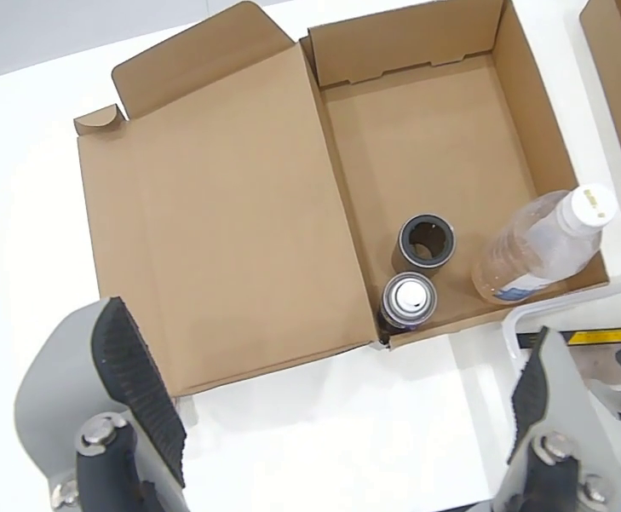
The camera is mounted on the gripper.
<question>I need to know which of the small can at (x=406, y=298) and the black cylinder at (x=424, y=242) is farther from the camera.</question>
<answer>The black cylinder</answer>
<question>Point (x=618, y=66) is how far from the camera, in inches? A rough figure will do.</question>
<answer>17 in</answer>
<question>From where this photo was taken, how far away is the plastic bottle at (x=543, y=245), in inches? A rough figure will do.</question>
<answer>11 in</answer>
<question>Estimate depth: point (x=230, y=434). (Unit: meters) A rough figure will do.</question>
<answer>0.41 m</answer>
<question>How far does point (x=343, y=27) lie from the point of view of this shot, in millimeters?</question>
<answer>431 mm</answer>
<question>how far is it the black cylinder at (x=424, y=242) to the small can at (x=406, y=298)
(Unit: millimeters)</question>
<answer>97 mm</answer>
